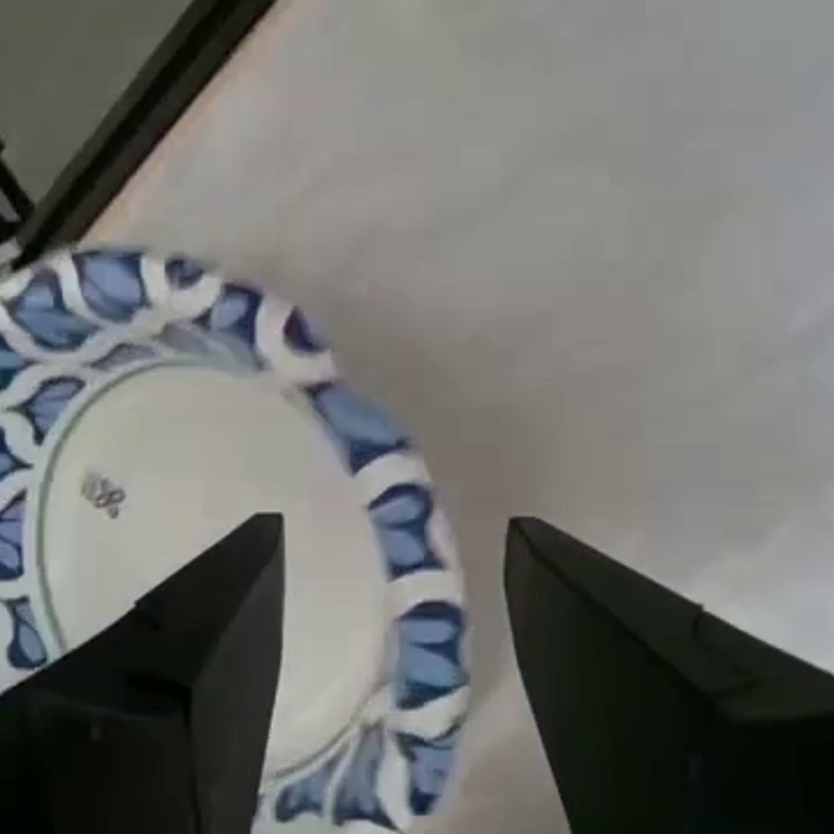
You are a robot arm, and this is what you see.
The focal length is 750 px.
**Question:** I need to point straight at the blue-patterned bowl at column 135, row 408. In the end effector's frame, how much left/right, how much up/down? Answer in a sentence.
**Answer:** Go 6.9 cm to the left and 2.2 cm down.

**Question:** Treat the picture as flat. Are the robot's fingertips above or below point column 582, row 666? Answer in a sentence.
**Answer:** The robot's fingertips appear above point column 582, row 666 in the picture.

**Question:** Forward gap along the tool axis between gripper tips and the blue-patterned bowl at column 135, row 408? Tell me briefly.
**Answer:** 12.5 cm ahead.

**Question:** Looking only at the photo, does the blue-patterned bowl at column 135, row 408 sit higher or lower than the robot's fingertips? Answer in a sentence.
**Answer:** In the photo, the blue-patterned bowl at column 135, row 408 appears higher than the robot's fingertips.

